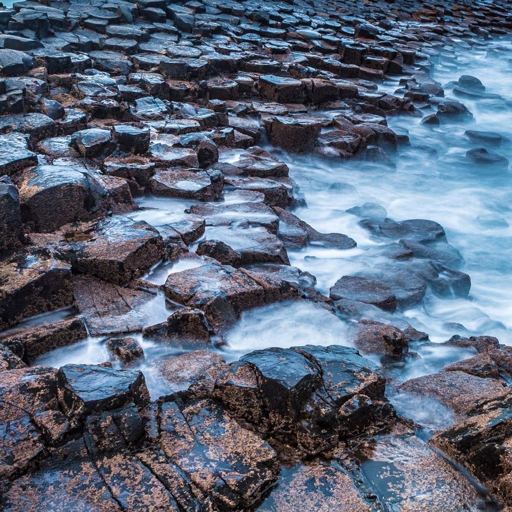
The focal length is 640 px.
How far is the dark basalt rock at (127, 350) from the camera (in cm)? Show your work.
Opposite edges: (108, 350), (143, 350)
True span ≈ 16.8 cm
Span in the image = 143 - 108 = 35 px
Depth = focal length × true span / span in the image = 640 × 16.8 / 35 = 307.2 cm
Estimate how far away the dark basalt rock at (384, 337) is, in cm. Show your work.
Opposite edges: (355, 335), (407, 349)
True span ≈ 30.5 cm
Span in the image = √((407 - 355)² + (349 - 335)²) = 54 px
Depth = focal length × true span / span in the image = 640 × 30.5 / 54 = 361.5 cm
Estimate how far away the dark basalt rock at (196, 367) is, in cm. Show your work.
Opposite edges: (161, 374), (224, 359)
True span ≈ 30.6 cm
Span in the image = √((224 - 161)² + (374 - 359)²) = 65 px
Depth = focal length × true span / span in the image = 640 × 30.6 / 65 = 301.3 cm
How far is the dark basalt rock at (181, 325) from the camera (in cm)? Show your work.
Opposite edges: (143, 335), (211, 331)
True span ≈ 35.9 cm
Span in the image = √((211 - 143)² + (335 - 331)²) = 68 px
Depth = focal length × true span / span in the image = 640 × 35.9 / 68 = 337.9 cm
